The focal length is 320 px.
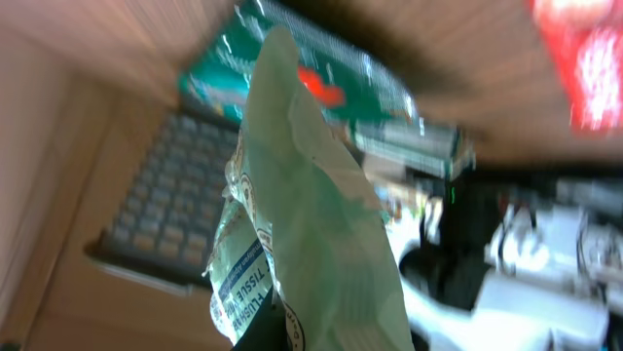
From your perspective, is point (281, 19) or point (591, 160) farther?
point (591, 160)

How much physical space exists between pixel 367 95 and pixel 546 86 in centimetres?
9.3

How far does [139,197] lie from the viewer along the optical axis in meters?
0.46

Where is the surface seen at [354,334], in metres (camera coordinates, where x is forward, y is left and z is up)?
(0.060, -0.009, -0.031)

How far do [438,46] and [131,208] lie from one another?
45.5 centimetres

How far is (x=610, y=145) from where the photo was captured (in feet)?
0.63

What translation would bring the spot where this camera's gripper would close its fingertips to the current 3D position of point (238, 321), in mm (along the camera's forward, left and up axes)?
(6, 22, -12)

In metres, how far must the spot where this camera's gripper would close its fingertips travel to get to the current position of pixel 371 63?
0.12

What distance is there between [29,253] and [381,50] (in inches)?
40.94

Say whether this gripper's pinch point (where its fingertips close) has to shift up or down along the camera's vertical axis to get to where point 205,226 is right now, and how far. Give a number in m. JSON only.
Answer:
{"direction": "down", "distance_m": 0.042}

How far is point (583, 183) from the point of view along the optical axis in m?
0.23

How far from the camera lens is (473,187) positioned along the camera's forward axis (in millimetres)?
334

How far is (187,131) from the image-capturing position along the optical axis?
1.565 ft

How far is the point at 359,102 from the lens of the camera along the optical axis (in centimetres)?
22.1

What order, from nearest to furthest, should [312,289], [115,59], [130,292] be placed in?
[312,289]
[115,59]
[130,292]

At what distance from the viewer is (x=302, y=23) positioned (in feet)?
0.49

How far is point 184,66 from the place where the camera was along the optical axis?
0.36 metres

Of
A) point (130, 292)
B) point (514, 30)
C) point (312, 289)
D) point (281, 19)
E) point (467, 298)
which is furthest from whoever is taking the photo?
point (130, 292)

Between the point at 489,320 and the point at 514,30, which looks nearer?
the point at 514,30

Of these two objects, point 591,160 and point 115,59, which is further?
point 115,59

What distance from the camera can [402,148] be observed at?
0.28 meters

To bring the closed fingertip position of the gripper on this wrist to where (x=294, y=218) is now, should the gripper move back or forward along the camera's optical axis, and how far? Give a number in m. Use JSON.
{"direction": "back", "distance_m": 0.018}

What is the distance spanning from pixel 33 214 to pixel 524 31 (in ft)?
3.48

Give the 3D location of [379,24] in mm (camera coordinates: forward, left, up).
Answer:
(151, -34, 72)

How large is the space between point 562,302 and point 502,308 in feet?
0.26

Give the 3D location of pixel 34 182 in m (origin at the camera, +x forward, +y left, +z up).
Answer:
(0.789, 0.692, -0.022)

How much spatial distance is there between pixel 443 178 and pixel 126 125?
80.1 centimetres
